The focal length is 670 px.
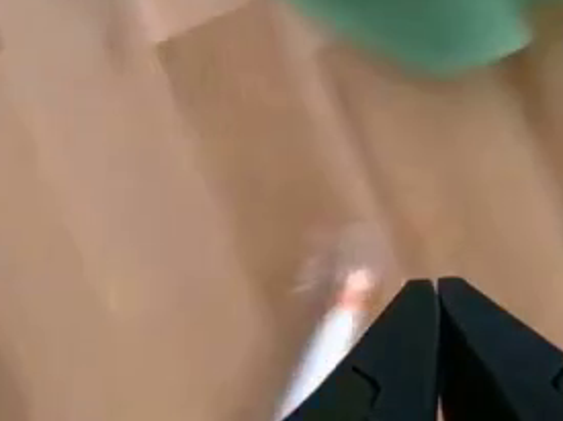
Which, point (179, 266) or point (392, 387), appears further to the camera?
point (179, 266)

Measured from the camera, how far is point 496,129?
0.188 meters

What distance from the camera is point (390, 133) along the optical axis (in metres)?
0.194

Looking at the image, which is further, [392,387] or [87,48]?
[87,48]

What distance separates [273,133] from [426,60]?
5.2 centimetres

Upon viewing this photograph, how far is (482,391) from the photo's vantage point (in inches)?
2.83

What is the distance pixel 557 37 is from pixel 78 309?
165mm

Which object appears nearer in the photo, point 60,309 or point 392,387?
point 392,387

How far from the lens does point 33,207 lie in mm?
214

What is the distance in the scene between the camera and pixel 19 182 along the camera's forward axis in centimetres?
21.5

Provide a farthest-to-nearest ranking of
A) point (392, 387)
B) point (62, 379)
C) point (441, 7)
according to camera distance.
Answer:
point (62, 379) > point (441, 7) > point (392, 387)

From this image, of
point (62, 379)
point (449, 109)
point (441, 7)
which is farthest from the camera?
point (62, 379)

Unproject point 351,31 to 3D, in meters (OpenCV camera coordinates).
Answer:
(0.021, -0.053, 0.192)

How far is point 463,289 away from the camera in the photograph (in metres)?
0.097

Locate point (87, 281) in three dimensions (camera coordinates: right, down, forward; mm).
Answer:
(-57, 21, 211)

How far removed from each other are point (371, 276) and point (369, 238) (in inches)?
0.45

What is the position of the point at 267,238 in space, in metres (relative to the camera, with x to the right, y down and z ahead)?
(-0.003, 0.008, 0.201)

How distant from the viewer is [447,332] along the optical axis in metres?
0.083

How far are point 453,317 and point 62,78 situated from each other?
0.166 metres

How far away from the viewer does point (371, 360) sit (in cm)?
7.4

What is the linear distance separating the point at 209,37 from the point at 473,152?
87mm

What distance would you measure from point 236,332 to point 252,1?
100 mm

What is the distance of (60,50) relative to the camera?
0.214m
